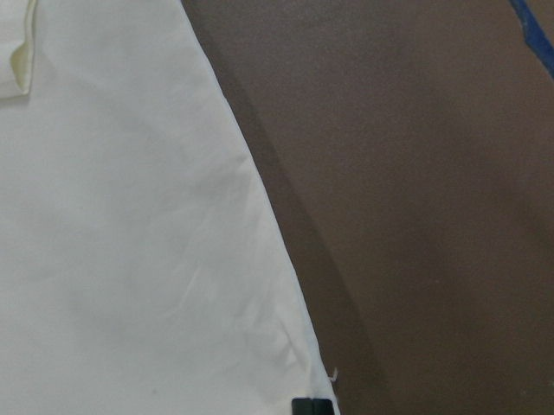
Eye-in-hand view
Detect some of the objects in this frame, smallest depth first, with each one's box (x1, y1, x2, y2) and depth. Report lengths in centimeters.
white cloth: [0, 0, 334, 415], 18.8 cm
white cloth: [0, 0, 35, 99], 22.0 cm

